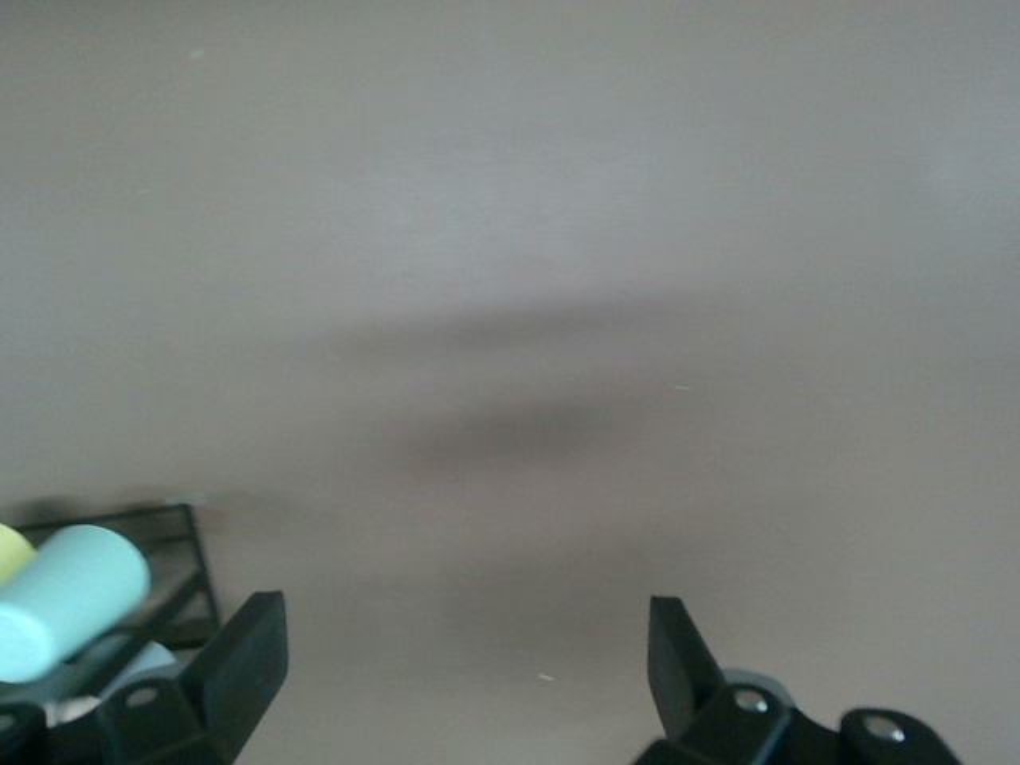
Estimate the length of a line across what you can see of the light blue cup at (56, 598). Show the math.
True span ≈ 6.6 cm
Edges: (29, 561), (89, 642)
Span in the image = √((89 − 29)² + (642 − 561)²) = 101 px
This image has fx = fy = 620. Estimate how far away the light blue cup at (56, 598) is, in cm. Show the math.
Distance from the camera = focal length × true span ÷ span in the image = 620 × 6.6 ÷ 101 = 40.5 cm
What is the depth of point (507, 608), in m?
0.55
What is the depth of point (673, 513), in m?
0.54
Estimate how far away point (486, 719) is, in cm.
57.4
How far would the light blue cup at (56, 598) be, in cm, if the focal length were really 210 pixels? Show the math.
Distance from the camera = focal length × true span ÷ span in the image = 210 × 6.6 ÷ 101 = 13.7 cm
